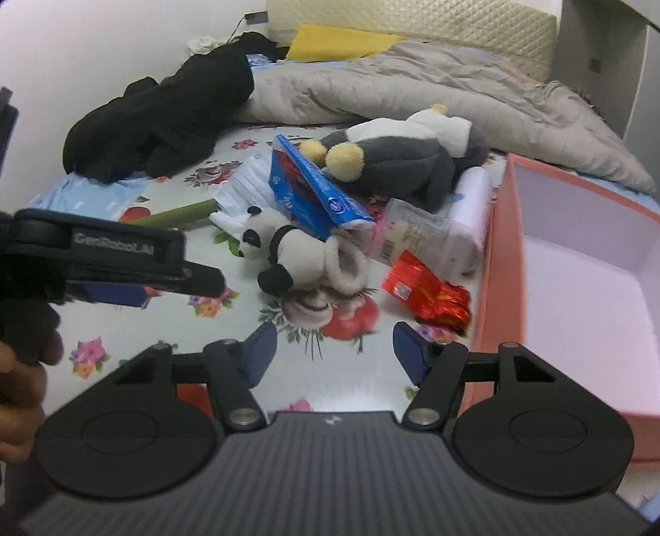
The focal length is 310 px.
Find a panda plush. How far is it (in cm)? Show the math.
Position in the image: (303, 261)
Opposite edges: (241, 240), (363, 288)
Size in pixels = √((363 − 241)² + (288 − 240)²) = 131 px
Real size ≈ 14.6 cm
Depth = focal length × real size / size in pixels = 310 × 14.6 / 131 = 34.5 cm
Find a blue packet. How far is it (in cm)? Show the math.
Position in the image: (301, 186)
Opposite edges: (272, 162), (364, 244)
Size in pixels = √((364 − 272)² + (244 − 162)²) = 123 px
Real size ≈ 15.1 cm
Depth = focal length × real size / size in pixels = 310 × 15.1 / 123 = 38.1 cm
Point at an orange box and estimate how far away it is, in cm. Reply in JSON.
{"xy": [571, 285], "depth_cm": 32.8}
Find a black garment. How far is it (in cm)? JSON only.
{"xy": [156, 129], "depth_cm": 51.2}
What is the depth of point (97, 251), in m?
0.10
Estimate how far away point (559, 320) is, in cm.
29.2
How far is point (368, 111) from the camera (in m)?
0.64
